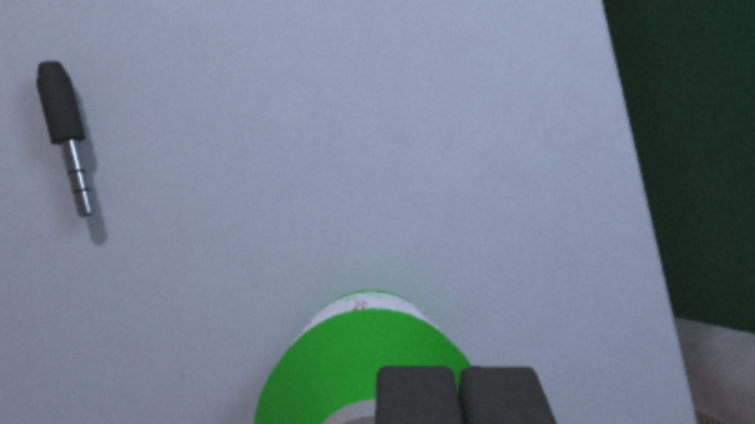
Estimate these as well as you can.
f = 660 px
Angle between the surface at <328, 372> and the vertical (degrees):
30
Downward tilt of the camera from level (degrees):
86
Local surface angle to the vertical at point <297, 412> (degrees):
30
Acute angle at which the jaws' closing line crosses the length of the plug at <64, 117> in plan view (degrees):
74
